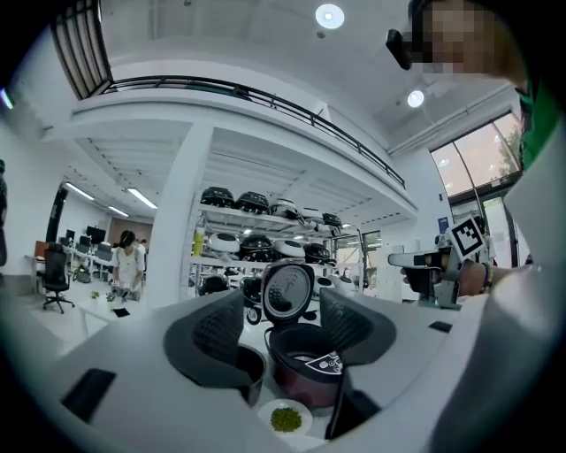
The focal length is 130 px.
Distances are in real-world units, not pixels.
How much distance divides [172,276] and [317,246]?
139.1 cm

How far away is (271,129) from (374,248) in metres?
5.399

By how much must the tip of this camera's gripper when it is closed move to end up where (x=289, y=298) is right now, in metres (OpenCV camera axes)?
(0.027, 0.275, 0.447)

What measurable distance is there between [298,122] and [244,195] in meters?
1.135

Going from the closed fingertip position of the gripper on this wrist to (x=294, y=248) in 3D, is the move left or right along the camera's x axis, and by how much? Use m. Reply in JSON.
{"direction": "right", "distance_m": 0.110}

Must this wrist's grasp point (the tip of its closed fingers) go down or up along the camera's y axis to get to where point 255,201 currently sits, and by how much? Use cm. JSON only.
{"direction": "up", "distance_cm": 26.7}

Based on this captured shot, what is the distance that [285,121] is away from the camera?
1.298 m

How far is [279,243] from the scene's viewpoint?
53.42 inches

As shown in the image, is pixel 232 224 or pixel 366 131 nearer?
pixel 232 224

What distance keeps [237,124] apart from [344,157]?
1.525 metres

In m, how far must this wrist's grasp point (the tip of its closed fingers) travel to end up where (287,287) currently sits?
0.500

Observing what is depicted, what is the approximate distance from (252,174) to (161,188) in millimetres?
2526

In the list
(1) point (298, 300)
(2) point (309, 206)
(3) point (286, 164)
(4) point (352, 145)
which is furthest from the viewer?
(2) point (309, 206)

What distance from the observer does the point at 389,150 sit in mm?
3741

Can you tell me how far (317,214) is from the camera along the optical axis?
4.733ft

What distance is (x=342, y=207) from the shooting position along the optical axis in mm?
3606

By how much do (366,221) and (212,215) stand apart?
555.2 cm

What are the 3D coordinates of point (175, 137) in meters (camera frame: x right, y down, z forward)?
(-1.214, -1.009, 1.120)

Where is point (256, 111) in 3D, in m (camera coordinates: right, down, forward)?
(-0.269, -1.239, 1.169)

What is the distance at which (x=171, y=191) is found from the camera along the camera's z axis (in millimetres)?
812

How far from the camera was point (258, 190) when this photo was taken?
2894mm

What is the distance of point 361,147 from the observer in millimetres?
2544

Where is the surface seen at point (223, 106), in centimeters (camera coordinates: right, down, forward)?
(-61.8, -125.9, 106.5)

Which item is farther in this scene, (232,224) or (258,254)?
(232,224)

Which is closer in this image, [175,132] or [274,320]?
[274,320]

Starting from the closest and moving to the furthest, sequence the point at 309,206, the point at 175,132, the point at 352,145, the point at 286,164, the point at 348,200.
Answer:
1. the point at 175,132
2. the point at 286,164
3. the point at 352,145
4. the point at 348,200
5. the point at 309,206

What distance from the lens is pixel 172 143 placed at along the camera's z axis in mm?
1435
